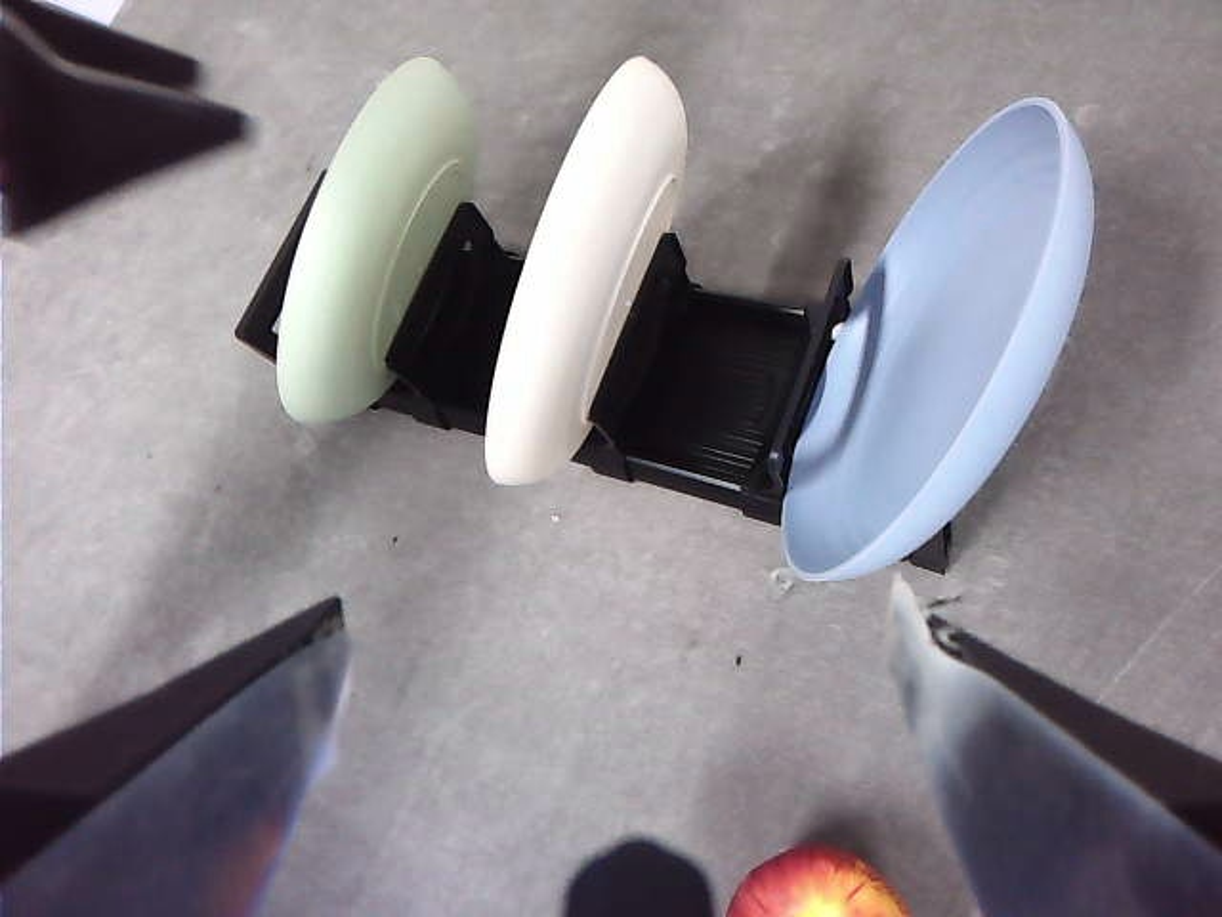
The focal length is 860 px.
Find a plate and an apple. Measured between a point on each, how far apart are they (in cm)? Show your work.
Plate: pixel (951, 335), depth ≈ 36.3 cm
Apple: pixel (816, 879), depth ≈ 31.9 cm
Difference in the image plane ≈ 21.8 cm
Depth difference = 36.3 - 31.9 = 4.4 cm
Total distance = √(difference in the image plane² + depth difference²) = √(21.8² + 4.4²) = 22.2 cm
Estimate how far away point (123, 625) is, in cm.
54.6
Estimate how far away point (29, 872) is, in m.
0.068
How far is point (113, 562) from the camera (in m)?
0.568
